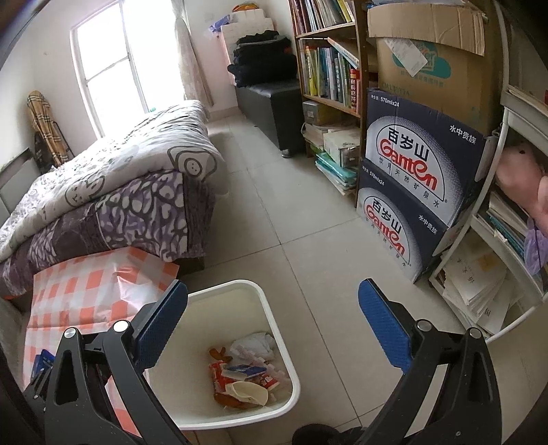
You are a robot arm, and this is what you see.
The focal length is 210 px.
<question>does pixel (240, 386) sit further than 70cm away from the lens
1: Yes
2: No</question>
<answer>2</answer>
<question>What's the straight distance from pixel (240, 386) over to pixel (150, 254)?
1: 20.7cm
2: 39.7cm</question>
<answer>2</answer>
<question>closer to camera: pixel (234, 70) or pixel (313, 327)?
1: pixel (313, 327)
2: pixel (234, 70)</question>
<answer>1</answer>
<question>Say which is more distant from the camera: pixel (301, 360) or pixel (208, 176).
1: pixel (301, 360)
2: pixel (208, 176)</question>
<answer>2</answer>
